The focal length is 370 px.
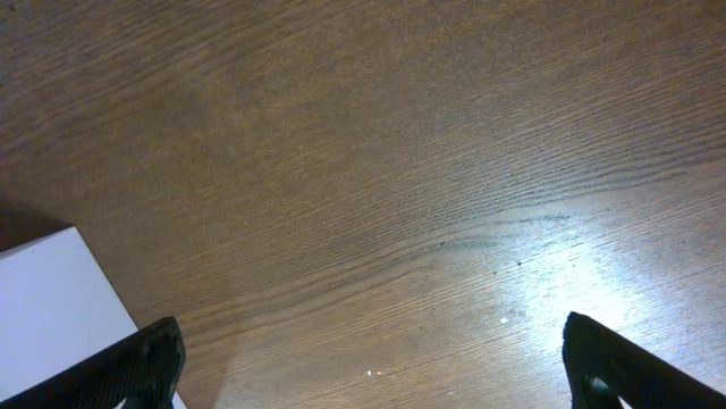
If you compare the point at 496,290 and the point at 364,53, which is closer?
the point at 364,53

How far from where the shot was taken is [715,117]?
22.6 centimetres

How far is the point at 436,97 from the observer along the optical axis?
223mm

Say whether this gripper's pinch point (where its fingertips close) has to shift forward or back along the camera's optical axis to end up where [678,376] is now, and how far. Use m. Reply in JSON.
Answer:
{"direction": "back", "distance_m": 0.031}

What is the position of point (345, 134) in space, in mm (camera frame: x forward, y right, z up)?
(229, -9, 42)

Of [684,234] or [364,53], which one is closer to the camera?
[364,53]

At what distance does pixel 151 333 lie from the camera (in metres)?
0.082

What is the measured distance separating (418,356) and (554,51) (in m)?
0.224

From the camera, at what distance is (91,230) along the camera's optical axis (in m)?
0.245

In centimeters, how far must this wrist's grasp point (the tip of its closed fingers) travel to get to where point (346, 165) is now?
15.1

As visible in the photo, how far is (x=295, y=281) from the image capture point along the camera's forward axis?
257 mm

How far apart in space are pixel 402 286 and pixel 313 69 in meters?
0.154

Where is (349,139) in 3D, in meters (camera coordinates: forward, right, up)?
(0.230, -0.006, 0.040)

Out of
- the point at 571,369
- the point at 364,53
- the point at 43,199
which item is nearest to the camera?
the point at 571,369

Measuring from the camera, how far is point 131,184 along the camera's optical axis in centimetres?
23.7

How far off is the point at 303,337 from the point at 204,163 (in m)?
0.141

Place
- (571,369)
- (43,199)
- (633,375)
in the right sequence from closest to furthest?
(633,375) < (571,369) < (43,199)

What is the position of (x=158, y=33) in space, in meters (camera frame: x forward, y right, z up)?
(0.212, -0.117, 0.099)

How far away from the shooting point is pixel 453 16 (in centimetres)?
21.1

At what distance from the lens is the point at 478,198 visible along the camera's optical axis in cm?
24.0

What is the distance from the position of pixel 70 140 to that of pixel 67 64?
4.5cm

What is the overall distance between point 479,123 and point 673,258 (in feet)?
0.559

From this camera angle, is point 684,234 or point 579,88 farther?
point 684,234

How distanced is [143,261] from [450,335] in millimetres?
224

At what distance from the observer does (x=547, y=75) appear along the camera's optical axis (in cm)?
22.0

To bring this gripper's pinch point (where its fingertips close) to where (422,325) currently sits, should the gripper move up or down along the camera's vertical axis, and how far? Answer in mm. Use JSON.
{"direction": "down", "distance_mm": 54}

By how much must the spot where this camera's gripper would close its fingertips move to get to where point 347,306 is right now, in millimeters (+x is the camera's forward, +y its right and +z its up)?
(168, -8, -38)
